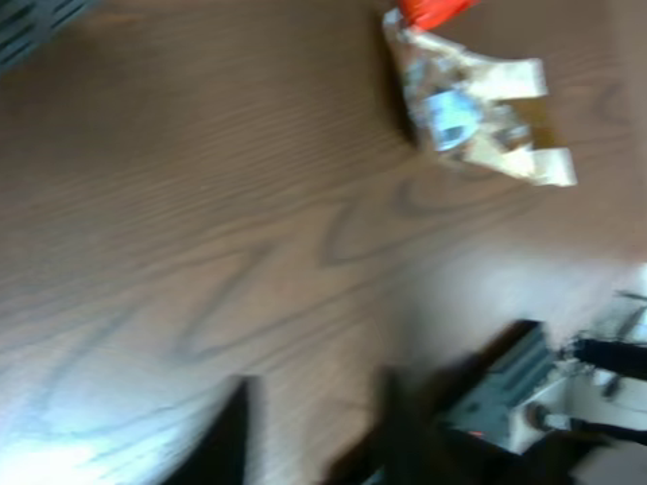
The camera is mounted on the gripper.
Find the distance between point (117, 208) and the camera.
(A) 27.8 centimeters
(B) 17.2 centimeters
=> A
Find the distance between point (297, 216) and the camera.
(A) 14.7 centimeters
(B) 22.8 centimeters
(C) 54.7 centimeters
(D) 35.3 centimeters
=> D
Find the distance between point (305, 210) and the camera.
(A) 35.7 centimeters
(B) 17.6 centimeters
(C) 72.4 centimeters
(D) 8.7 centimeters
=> A
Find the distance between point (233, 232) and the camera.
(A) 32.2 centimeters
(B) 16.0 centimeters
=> A
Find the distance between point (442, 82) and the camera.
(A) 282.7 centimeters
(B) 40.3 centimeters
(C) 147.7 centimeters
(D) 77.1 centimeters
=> B
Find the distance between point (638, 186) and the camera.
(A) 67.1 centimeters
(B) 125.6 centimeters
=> A
